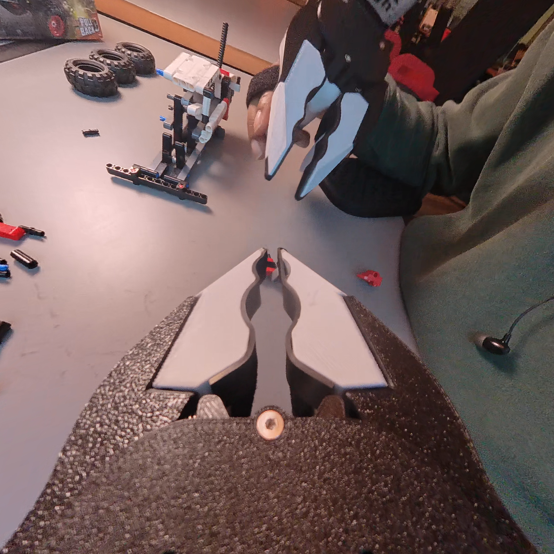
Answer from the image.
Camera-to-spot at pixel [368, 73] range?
18.9 cm
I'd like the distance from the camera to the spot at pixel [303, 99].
16.9 cm
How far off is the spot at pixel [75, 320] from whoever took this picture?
16.3 cm
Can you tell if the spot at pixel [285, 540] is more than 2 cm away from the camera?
Yes
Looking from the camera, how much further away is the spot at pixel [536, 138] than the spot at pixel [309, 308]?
13.2 cm
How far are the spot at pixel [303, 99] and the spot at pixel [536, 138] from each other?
23.5 cm
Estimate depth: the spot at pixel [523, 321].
17.5 cm
